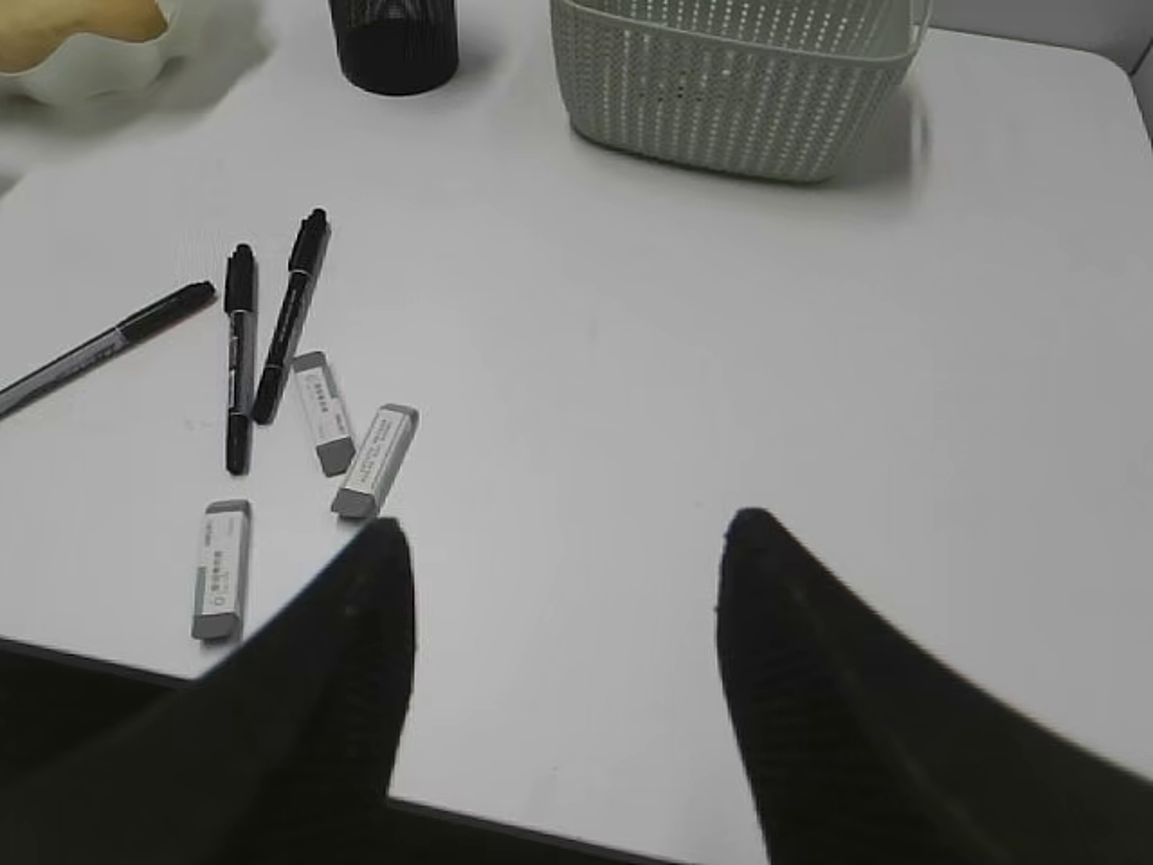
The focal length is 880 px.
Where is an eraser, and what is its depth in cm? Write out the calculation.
Position in the image: (375, 456)
Opposite edges: (357, 454), (397, 473)
Apparent size = √((397 − 357)² + (473 − 454)²) = 44 px
Real size ≈ 1.9 cm
Depth = focal length × real size / apparent size = 880 × 1.9 / 44 = 38.0 cm
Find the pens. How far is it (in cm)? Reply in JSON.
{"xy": [290, 307], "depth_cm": 41.8}
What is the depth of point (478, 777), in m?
0.303
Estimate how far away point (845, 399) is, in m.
0.406
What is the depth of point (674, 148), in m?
0.491
